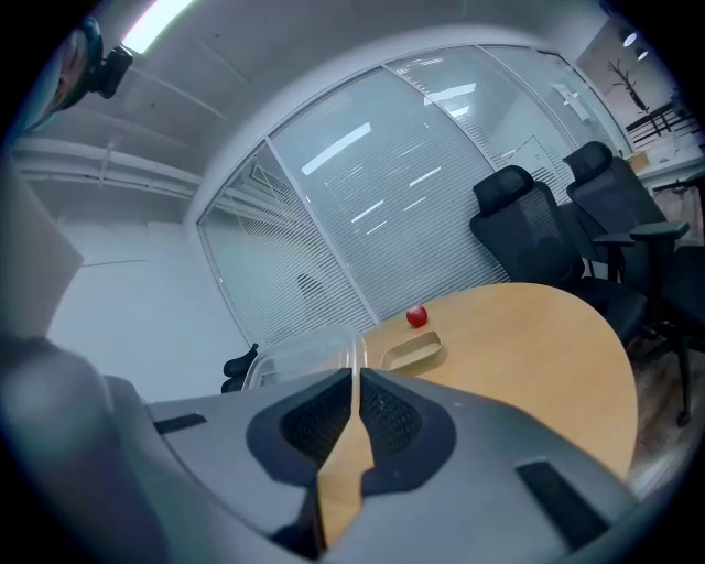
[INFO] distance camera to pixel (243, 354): 48 inches
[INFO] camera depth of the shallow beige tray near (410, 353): 18 inches
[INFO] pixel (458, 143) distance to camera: 29 inches
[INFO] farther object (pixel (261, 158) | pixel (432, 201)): Pixel (261, 158)
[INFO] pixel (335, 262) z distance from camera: 40 inches
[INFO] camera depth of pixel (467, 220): 32 inches
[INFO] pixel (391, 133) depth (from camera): 32 inches
